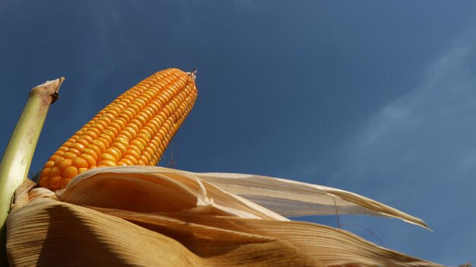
The scene depth at the corn cob is 47 cm.
In camera coordinates, the spot at (x=124, y=190) has a depth of 34 cm.
The camera sees the spot at (x=288, y=207) at a depth of 36 cm.
Measured from the camera, the spot at (x=131, y=180) is 34 cm away.
